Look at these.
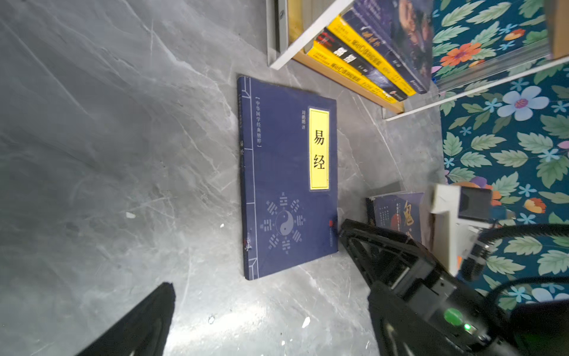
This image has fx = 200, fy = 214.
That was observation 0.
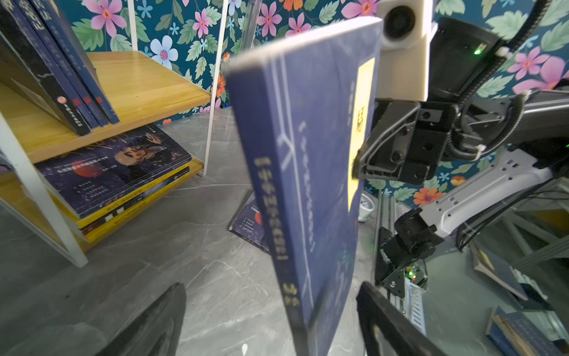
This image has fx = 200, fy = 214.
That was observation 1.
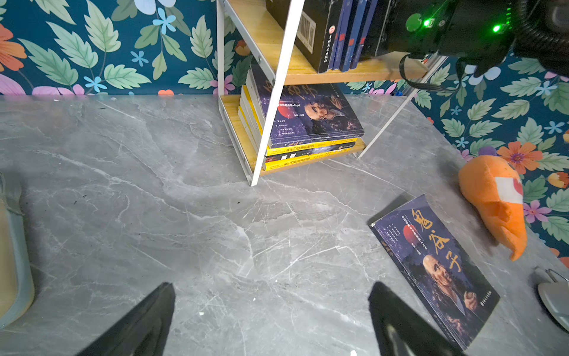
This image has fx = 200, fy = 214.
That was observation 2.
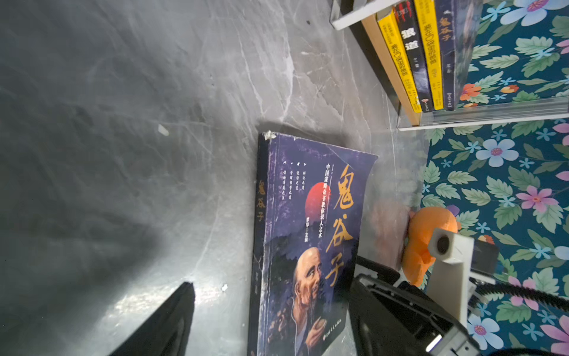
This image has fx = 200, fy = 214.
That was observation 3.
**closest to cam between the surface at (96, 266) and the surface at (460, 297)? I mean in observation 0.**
the surface at (96, 266)

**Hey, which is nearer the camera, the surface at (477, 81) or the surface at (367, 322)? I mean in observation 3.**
the surface at (367, 322)

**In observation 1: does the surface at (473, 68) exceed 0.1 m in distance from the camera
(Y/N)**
Y

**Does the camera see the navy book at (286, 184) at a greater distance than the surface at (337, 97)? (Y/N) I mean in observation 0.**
N

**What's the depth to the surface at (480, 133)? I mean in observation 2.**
0.628 m

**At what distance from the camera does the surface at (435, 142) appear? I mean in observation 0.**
0.601 m

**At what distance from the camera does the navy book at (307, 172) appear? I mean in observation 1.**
0.070 m

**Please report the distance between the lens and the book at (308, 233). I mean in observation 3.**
0.177 m

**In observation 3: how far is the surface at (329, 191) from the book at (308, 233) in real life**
0.043 m

